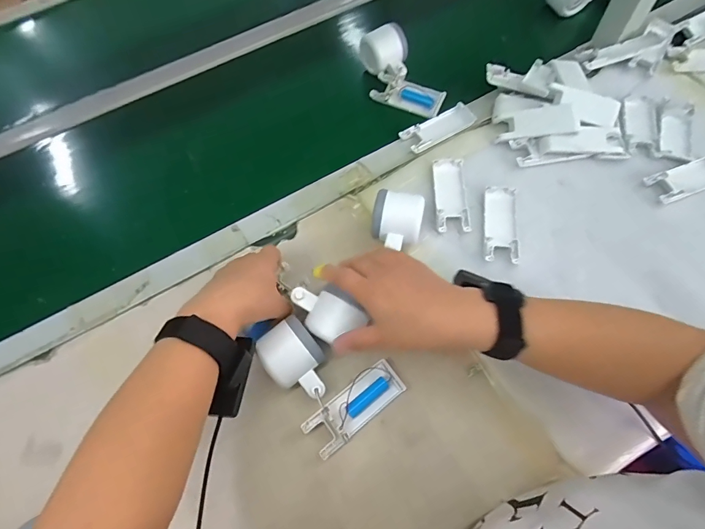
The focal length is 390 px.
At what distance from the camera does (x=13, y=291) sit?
701mm

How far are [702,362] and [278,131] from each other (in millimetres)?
853

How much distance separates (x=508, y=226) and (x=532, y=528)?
1.005 feet

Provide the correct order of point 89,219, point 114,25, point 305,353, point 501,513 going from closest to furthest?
point 501,513 < point 305,353 < point 89,219 < point 114,25

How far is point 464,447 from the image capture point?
38.3 cm

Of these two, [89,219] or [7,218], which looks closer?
[7,218]

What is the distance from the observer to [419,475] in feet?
1.236

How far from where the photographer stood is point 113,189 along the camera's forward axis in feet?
2.732

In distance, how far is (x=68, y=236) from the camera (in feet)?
2.516

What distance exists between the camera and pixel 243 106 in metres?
0.893

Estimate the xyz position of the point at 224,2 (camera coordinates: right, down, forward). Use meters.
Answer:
(-0.447, -0.919, 1.360)

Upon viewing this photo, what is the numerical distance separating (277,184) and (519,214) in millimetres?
629

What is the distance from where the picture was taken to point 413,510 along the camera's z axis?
1.197 ft

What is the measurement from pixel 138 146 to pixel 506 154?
76.3 centimetres

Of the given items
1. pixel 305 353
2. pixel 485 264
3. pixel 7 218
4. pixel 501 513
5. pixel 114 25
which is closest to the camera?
pixel 501 513

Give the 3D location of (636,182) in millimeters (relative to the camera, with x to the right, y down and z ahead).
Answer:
(348, -100, 475)

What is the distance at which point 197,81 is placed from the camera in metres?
0.855

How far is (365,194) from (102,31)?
148.0 centimetres

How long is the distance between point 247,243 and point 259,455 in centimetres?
24.4

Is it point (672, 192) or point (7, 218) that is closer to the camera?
point (672, 192)

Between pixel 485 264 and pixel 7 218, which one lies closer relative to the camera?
pixel 485 264

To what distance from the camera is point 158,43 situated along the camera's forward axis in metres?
1.419

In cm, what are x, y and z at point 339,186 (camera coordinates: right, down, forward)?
(-1.7, -10.3, 51.5)
